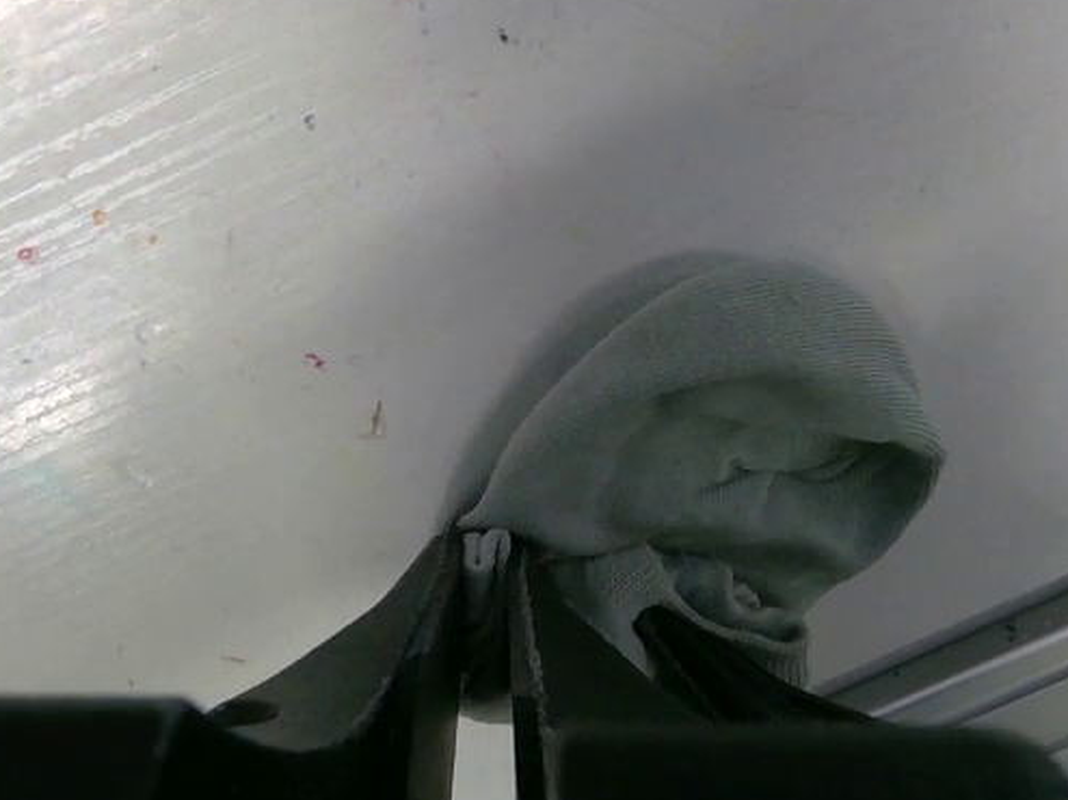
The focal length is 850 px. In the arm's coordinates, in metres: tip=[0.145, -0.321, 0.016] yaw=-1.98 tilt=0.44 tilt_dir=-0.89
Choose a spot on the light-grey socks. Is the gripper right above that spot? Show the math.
Light-grey socks: at (721, 442)
Going straight down, the gripper lands at: (488, 557)
Offset right in the image: about 0.041 m
Offset up in the image: about 0.019 m
Image right, in the arm's axes = (cos(yaw), sin(yaw)) = (cos(-1.98), sin(-1.98)) = (-0.398, -0.917)
Image up, in the arm's axes = (-sin(yaw), cos(yaw)) = (0.917, -0.398)
Move = offset right * image right + offset up * image up = 0.041 * (-0.398, -0.917) + 0.019 * (0.917, -0.398) = (0.001, -0.045) m
Goal = tip + move = (0.145, -0.321) + (0.001, -0.045) = (0.146, -0.366) m
Distance to move = sqrt(0.001^2 + (-0.045)^2) = 0.045 m
Lined up (within 0.02 m)? 0.045 >= 0.02, so no
